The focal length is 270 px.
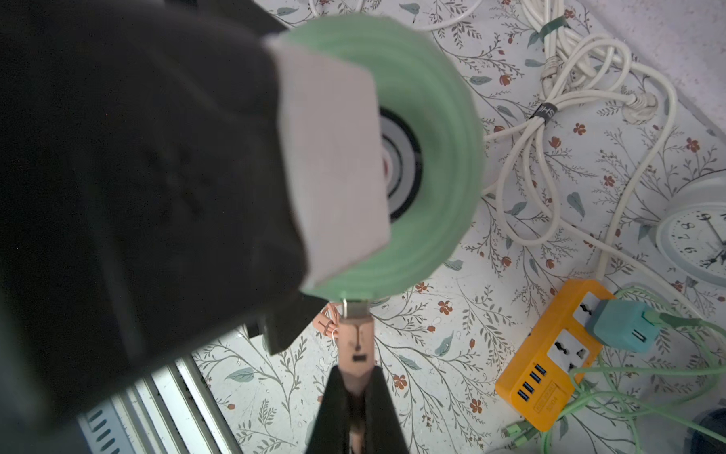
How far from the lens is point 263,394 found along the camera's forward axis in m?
0.312

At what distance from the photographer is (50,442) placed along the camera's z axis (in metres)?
0.299

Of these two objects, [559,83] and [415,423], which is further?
[559,83]

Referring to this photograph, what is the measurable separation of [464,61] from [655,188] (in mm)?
295

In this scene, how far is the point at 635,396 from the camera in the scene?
0.315 meters

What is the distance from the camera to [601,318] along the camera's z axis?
286 mm

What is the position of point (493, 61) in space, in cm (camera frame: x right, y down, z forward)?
(18.7, -22.2, 39.5)

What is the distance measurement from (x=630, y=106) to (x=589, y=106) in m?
0.043

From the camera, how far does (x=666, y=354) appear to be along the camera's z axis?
0.323 meters

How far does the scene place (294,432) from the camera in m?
0.305

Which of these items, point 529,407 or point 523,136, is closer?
point 529,407

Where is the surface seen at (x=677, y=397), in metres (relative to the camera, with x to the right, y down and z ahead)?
(0.355, 0.180, 0.315)

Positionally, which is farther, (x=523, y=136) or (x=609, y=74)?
(x=609, y=74)

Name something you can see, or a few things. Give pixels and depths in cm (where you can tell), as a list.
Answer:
- pink cable plug (355, 339)
- orange power strip (555, 356): 29.3 cm
- teal adapter (620, 326): 26.2 cm
- dome (434, 116)

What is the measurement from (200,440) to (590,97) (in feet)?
1.989

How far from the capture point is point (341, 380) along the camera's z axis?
84 millimetres

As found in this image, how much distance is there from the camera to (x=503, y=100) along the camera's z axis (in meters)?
0.384

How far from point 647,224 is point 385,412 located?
17.90 inches
